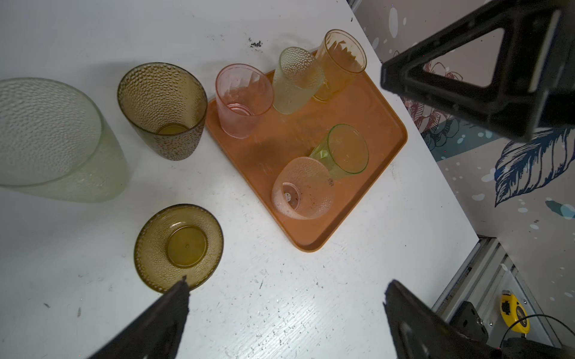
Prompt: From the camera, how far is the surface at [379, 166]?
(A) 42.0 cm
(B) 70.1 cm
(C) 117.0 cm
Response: A

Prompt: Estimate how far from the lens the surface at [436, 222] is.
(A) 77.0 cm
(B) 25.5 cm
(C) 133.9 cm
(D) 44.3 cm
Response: D

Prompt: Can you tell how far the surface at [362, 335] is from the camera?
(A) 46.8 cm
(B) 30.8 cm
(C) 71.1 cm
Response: B

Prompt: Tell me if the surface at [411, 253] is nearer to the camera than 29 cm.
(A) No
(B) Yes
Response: A

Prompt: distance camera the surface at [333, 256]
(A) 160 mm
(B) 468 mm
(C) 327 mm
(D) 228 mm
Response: C

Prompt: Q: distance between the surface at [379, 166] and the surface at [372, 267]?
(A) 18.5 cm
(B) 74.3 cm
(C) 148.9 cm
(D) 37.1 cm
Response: A

